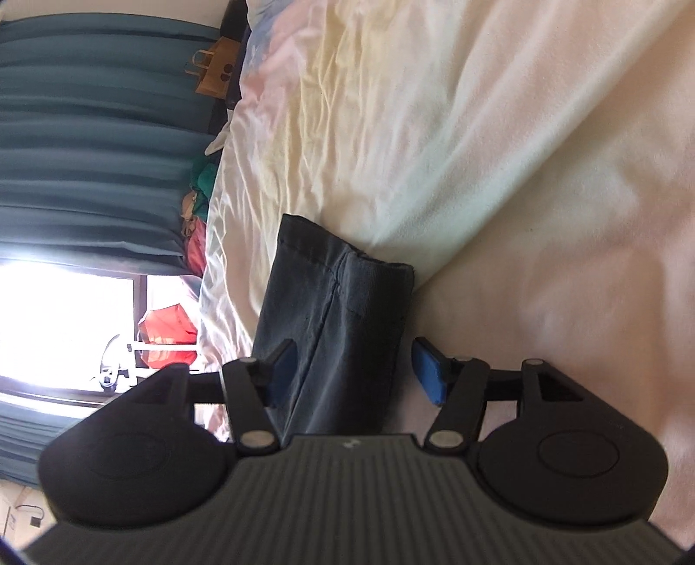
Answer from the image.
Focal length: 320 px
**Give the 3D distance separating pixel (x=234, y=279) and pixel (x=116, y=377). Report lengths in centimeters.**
103.8 centimetres

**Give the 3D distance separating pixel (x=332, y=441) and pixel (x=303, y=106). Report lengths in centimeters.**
40.0 centimetres

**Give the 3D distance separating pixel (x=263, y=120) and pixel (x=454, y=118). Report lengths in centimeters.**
42.0 centimetres

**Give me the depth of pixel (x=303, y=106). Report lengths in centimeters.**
Somewhere near 37.0 centimetres.

